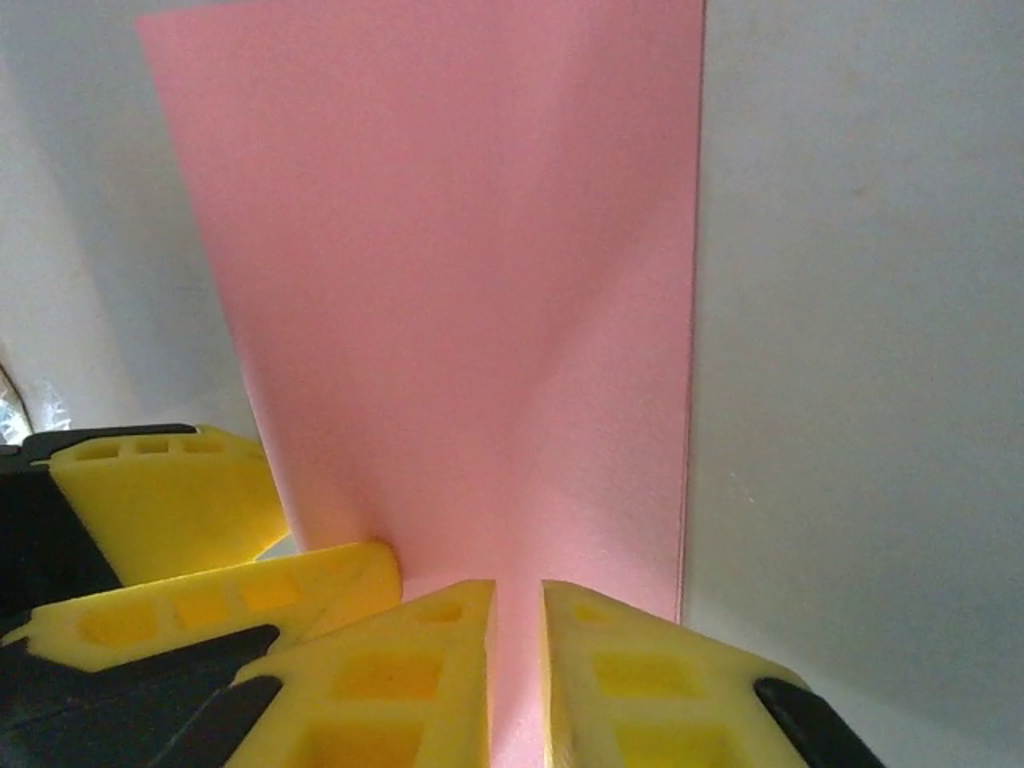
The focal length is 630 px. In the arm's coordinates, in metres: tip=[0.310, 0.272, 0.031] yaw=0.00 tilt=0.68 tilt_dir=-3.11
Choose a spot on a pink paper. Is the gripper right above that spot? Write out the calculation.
Pink paper: at (442, 191)
Spot straight below the gripper: (587, 541)
Gap right in the image ≈ -0.030 m
Gap up in the image ≈ 0.054 m
Image right, in the arm's axes = (cos(yaw), sin(yaw)) = (cos(0.00), sin(0.00)) = (1.000, 0.000)
Image up, in the arm's axes = (-sin(yaw), cos(yaw)) = (0.000, 1.000)
Move = gap right × image right + gap up × image up = -0.030 × (1.000, 0.000) + 0.054 × (0.000, 1.000) = (-0.030, 0.054) m
Target = tip + move = (0.310, 0.272) + (-0.030, 0.054) = (0.280, 0.326) m
Distance to move = √((-0.030)² + 0.054²) = 0.062 m
Lined up (within 0.02 m)? 0.062 ≥ 0.02, so no
